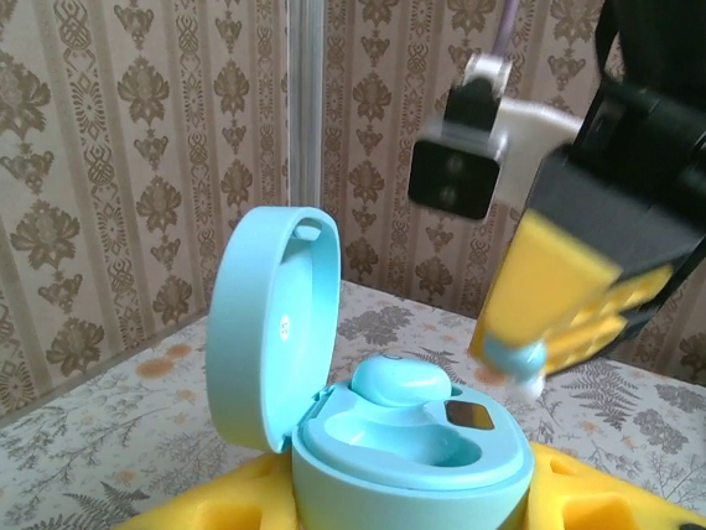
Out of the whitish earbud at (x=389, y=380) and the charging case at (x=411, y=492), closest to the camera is the charging case.
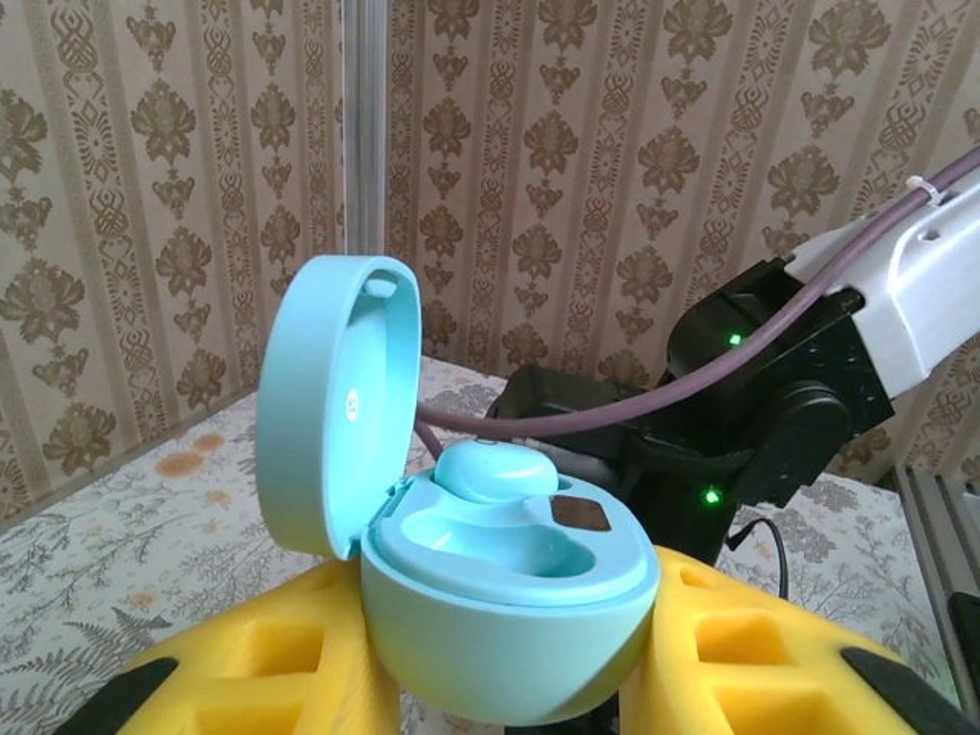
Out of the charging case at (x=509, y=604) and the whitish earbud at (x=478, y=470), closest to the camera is the charging case.
